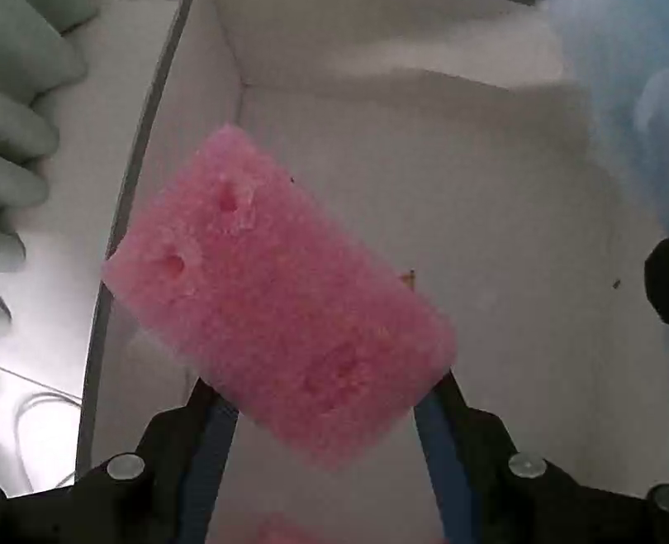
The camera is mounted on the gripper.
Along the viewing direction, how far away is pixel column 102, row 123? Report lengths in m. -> around 0.789 meters
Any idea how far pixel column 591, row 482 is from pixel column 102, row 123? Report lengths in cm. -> around 86.0 centimeters
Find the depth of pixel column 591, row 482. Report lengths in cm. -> around 20.8 centimeters
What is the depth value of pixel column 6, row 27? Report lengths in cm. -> around 56.9 centimeters
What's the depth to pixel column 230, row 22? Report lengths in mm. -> around 172 millimeters
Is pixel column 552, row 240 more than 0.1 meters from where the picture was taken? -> yes
